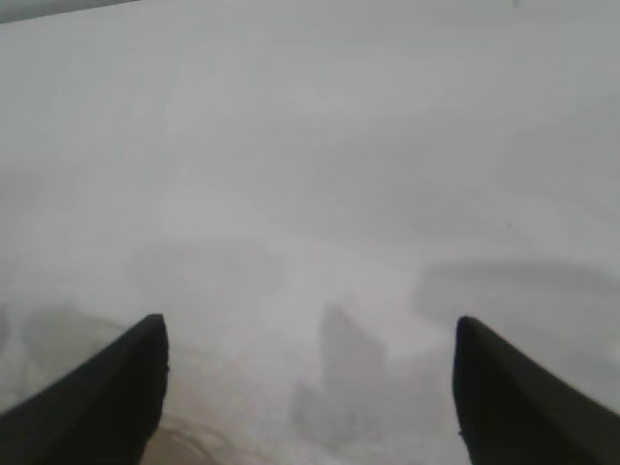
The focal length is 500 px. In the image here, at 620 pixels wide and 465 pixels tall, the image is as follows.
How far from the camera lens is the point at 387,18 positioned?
271 mm

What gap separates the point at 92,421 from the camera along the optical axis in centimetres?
7.6

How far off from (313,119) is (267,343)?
0.399 feet

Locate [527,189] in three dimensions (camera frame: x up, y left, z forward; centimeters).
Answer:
(1.5, -9.5, 22.1)

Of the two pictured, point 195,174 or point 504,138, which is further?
point 195,174

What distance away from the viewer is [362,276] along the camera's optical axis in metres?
0.240

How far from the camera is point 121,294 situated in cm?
29.2

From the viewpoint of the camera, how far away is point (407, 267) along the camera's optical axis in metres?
0.233

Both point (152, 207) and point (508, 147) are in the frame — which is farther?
point (152, 207)

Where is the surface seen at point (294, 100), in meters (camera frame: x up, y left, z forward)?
(0.069, 0.010, 0.281)

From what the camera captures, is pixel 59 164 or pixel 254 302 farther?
pixel 59 164

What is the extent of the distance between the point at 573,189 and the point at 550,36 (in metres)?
0.076

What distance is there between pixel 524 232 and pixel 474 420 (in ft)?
0.447

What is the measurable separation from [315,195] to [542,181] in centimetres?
10.7

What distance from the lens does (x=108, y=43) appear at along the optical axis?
1.164ft

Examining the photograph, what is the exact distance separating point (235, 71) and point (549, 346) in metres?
0.225

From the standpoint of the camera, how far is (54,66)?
1.216 ft

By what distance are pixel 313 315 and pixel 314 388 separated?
34 millimetres

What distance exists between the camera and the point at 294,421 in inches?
9.28

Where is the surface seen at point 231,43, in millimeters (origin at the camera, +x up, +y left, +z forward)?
(112, 51, 310)

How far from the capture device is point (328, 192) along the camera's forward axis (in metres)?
0.258
